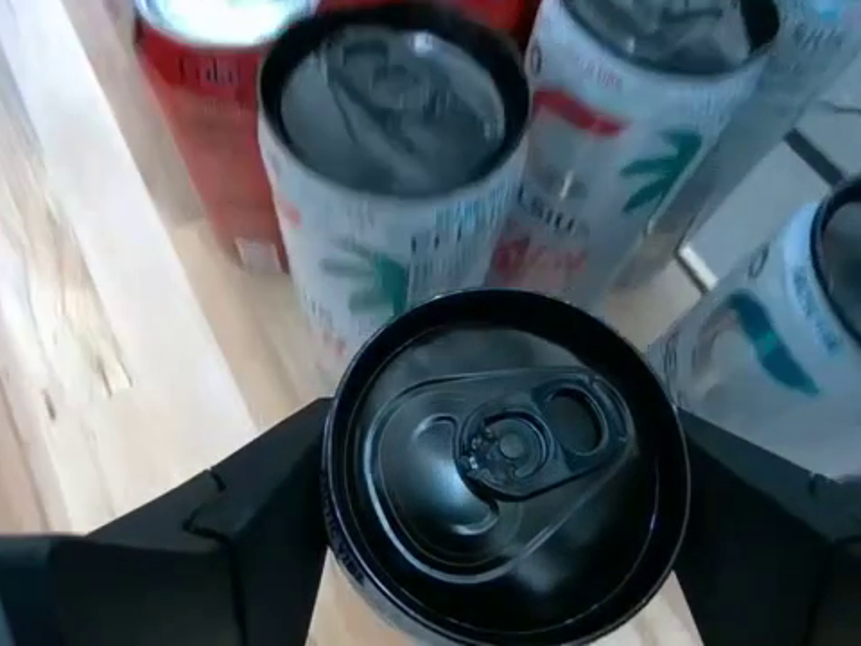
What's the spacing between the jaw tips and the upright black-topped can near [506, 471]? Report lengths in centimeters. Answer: about 2.1 centimeters
